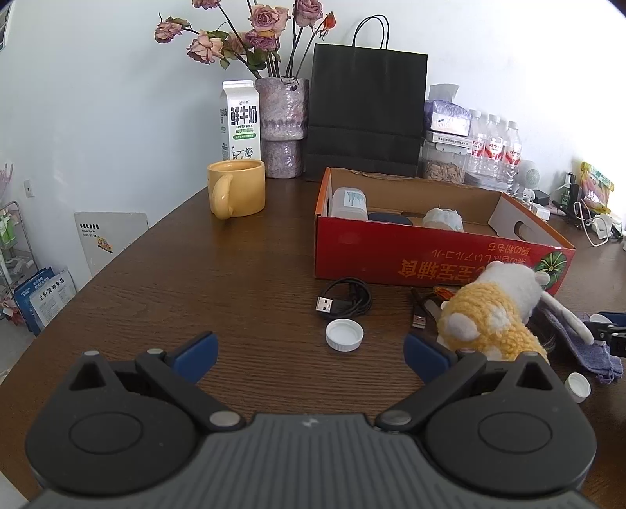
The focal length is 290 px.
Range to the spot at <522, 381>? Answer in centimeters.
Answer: The depth is 7 cm.
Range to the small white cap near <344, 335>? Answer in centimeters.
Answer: The depth is 23 cm.
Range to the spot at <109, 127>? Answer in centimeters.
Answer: The depth is 73 cm.
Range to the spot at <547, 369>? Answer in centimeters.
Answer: The depth is 7 cm.
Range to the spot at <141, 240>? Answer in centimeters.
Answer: The depth is 38 cm.
